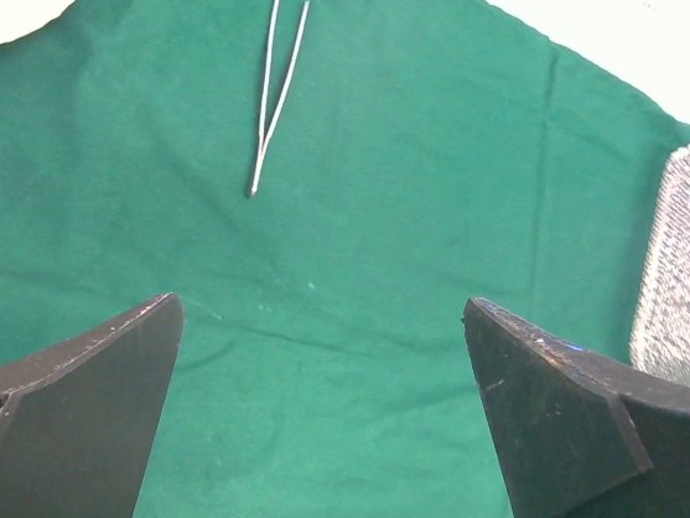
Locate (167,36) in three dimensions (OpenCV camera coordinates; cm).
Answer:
(-10.1, -12.7, 27.0)

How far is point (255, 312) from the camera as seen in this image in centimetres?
27.8

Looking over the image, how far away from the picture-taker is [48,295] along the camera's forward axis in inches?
9.07

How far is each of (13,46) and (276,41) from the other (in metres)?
0.145

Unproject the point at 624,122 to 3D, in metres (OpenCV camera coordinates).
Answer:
(0.263, -0.129, 0.460)

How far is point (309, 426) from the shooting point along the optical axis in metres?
0.286

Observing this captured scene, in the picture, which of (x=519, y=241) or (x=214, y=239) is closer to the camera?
(x=214, y=239)

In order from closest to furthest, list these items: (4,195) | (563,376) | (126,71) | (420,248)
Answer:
1. (563,376)
2. (4,195)
3. (126,71)
4. (420,248)

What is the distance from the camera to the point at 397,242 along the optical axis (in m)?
0.328

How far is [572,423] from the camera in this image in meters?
0.088

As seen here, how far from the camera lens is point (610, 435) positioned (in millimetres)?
77

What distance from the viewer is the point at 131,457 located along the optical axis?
0.113 metres

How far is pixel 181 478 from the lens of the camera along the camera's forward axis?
25.1 cm

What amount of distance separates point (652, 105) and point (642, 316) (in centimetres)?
21.3

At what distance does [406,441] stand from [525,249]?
17.4 centimetres

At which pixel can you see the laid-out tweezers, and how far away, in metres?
(259,171), 0.285 metres

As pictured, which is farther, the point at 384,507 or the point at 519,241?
the point at 519,241

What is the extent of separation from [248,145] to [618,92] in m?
0.370

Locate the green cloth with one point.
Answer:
(410,196)
